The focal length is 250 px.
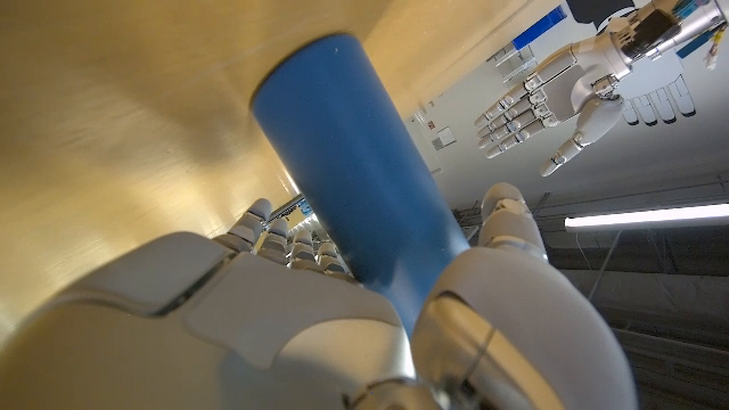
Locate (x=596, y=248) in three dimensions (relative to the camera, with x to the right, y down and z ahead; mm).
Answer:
(3879, 571, 4137)

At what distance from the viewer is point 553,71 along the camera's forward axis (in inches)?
14.68

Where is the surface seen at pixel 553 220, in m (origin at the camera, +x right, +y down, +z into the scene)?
(3.388, 0.149, 4.423)

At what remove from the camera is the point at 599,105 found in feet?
1.170

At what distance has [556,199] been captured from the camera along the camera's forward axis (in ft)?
14.429

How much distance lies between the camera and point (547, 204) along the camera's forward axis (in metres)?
4.517

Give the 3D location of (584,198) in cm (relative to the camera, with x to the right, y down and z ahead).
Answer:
(368.8, -18.9, 413.2)

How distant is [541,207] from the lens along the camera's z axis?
4.542 m

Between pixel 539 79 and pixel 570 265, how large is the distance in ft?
17.048

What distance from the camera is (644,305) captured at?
2362 mm

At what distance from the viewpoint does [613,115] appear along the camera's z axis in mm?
358

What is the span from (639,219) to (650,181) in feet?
5.504

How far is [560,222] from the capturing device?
171.30 inches

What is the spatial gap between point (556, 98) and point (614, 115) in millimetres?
75

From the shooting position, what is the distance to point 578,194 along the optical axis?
4.152 metres
